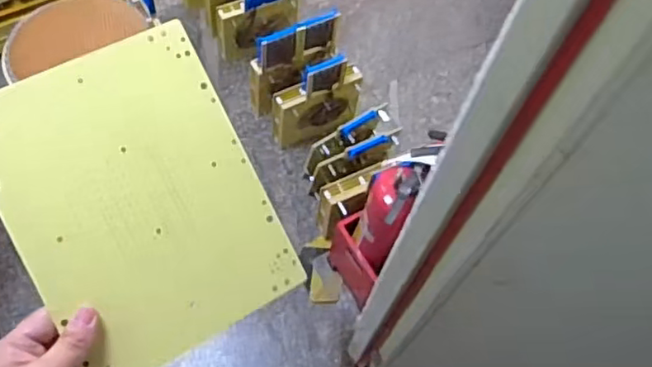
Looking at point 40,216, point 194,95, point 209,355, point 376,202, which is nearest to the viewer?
point 40,216

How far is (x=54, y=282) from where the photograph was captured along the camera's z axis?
0.441 meters

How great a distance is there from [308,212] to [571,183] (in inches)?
52.24

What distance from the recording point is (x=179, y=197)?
0.486 metres

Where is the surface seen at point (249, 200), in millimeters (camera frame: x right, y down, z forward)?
(-65, 14, 512)

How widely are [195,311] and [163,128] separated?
0.149 metres

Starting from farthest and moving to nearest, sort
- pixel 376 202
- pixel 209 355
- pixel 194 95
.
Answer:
1. pixel 209 355
2. pixel 376 202
3. pixel 194 95

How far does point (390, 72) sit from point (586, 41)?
5.291 feet

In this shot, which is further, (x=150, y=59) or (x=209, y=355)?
(x=209, y=355)

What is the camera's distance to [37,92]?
0.449m

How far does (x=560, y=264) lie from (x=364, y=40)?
170.5cm

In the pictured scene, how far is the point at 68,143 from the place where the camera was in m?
0.456

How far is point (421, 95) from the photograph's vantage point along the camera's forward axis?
2.029 m

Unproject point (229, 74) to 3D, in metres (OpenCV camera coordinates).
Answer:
(-0.311, -0.349, 1.936)

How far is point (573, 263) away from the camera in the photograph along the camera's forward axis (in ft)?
1.691

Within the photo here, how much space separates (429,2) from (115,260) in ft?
6.891

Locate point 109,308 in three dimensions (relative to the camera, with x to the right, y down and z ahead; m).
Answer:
(-0.167, 0.097, 0.457)

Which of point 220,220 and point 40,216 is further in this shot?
point 220,220

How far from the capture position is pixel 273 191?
1787 mm

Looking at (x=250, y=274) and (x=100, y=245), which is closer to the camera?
(x=100, y=245)

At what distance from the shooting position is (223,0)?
6.209 ft

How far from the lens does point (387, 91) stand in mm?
2044

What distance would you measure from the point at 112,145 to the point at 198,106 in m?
0.078
